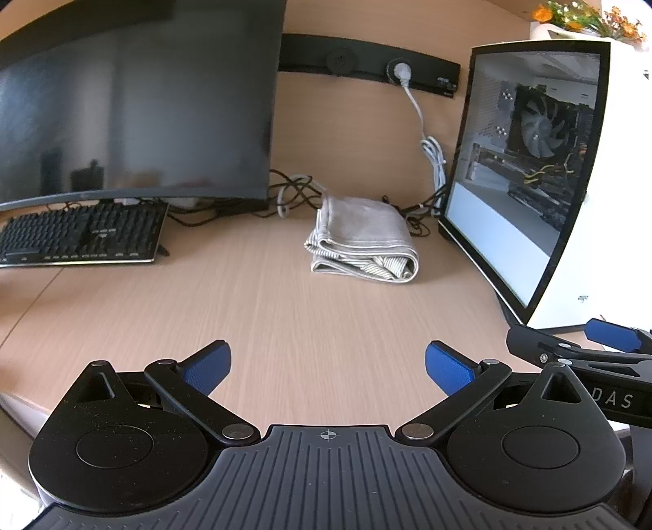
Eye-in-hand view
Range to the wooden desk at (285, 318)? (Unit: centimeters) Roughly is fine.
approx. 36cm
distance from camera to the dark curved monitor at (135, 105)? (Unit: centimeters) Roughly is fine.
approx. 36cm
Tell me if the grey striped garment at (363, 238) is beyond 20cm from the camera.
yes
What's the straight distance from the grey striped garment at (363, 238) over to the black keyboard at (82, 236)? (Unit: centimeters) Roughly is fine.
approx. 47cm
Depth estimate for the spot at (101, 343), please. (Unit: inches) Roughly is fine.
approx. 11in
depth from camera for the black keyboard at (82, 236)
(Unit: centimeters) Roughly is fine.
approx. 39cm
